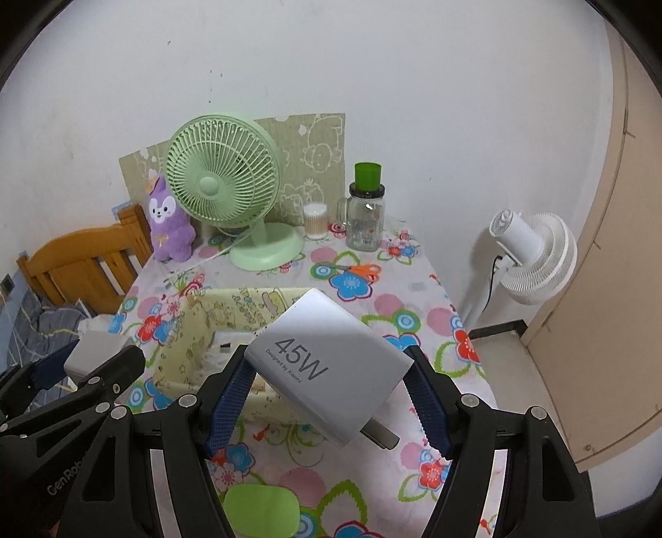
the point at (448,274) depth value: 0.826 m
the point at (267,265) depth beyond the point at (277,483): 0.288 m
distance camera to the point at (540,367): 0.970 m
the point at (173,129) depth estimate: 0.436 m
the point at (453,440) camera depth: 0.059 m
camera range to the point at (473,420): 0.060 m
